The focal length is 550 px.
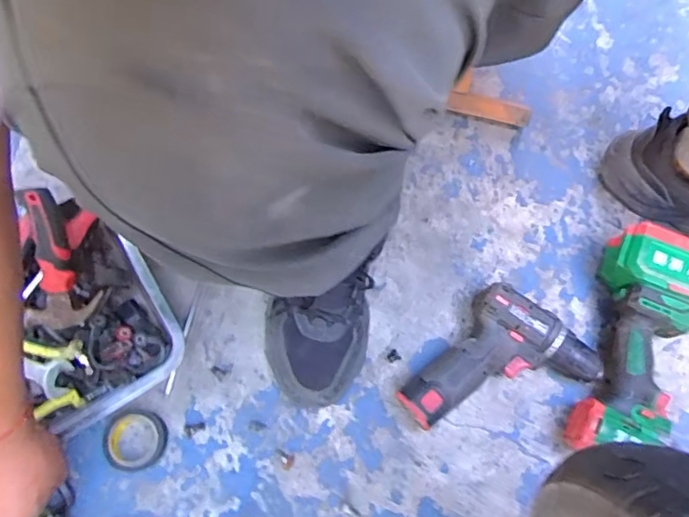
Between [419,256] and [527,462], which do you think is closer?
[527,462]

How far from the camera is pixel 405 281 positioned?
2.200 feet

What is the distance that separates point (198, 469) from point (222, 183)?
421 millimetres

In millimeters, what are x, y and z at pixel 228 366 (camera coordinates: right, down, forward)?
(-133, 124, 626)

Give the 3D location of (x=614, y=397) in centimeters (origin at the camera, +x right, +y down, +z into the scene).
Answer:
(28.6, 14.7, 57.9)

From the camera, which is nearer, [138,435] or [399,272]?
[138,435]

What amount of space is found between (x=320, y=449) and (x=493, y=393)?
205 millimetres

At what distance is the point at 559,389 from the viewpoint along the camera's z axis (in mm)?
621

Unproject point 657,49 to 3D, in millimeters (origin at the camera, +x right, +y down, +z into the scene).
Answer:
(447, -298, 779)

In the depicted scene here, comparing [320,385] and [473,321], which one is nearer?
[320,385]

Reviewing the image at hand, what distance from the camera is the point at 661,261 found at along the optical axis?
59.8 cm

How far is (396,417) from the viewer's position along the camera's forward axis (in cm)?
61.2

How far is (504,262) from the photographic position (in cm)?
67.7

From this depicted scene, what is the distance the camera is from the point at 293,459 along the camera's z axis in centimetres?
59.6

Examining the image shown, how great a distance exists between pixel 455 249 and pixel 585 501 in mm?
413

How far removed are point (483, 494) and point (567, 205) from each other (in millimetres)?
367

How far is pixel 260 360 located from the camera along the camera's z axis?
631 millimetres

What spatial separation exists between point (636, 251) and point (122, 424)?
0.59 meters

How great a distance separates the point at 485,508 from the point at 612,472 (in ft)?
1.10

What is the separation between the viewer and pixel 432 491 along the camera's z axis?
1.935 ft

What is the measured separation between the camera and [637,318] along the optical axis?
0.60 meters
